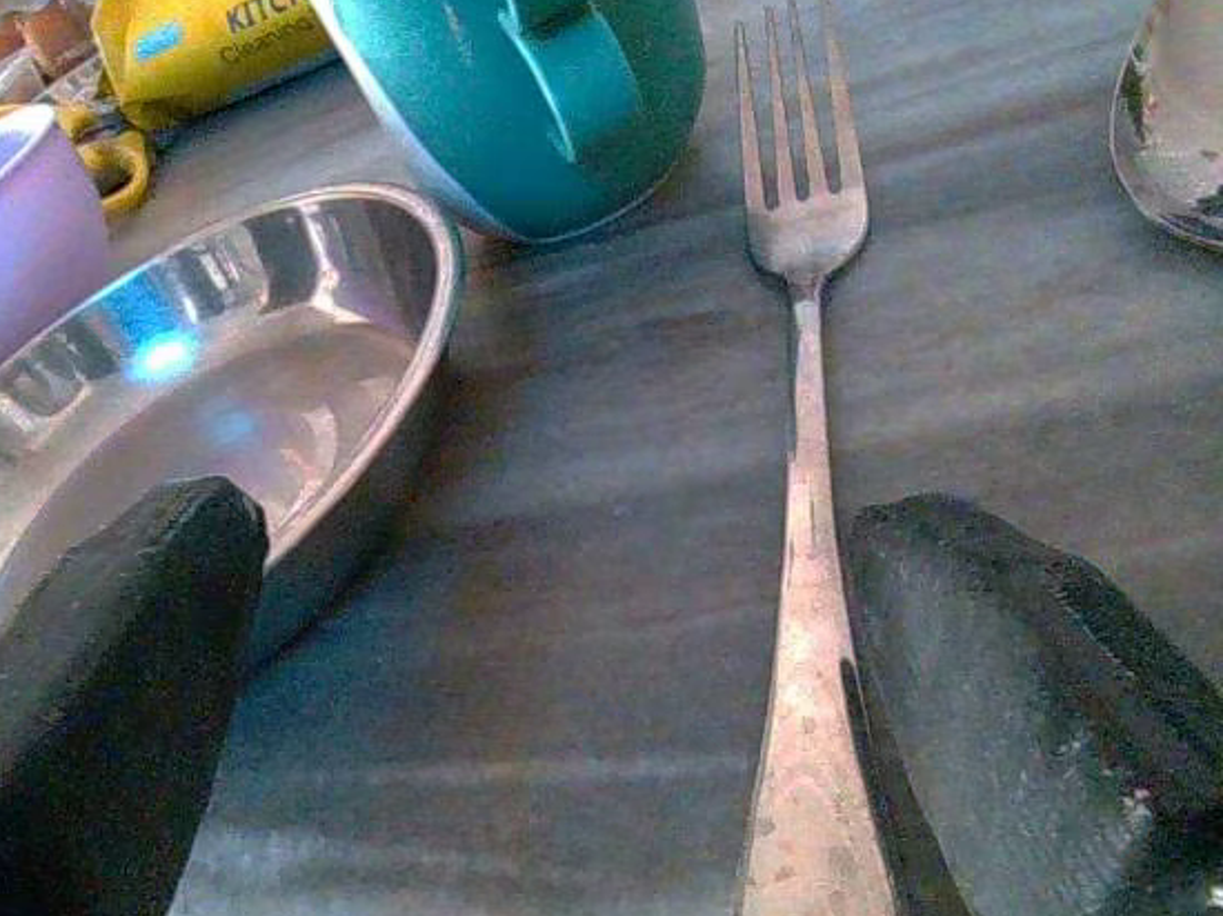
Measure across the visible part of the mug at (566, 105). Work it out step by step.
Physical size ≈ 6.9 cm
Opposite edges: (372, 105), (697, 105)
Size in pixels = 697 - 372 = 325 px
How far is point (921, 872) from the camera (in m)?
0.087
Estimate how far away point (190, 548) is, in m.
0.079
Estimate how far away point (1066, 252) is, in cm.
13.1
